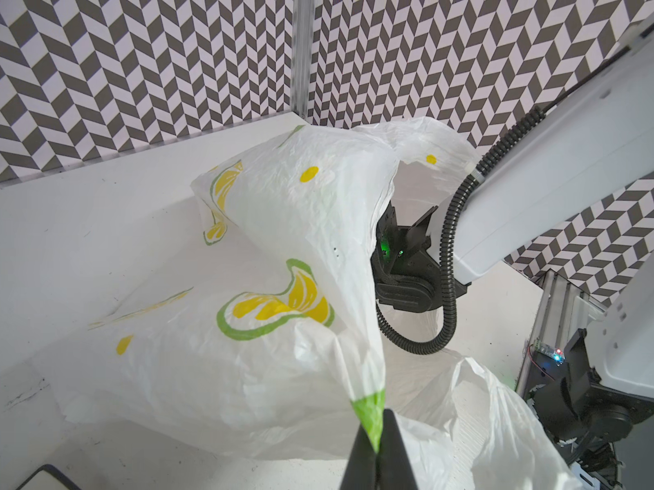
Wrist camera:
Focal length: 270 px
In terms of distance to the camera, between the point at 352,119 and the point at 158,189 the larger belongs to the point at 352,119.
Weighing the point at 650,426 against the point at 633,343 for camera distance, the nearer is the point at 633,343.
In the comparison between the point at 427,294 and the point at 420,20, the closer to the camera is the point at 427,294.
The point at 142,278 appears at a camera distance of 38.2 cm.
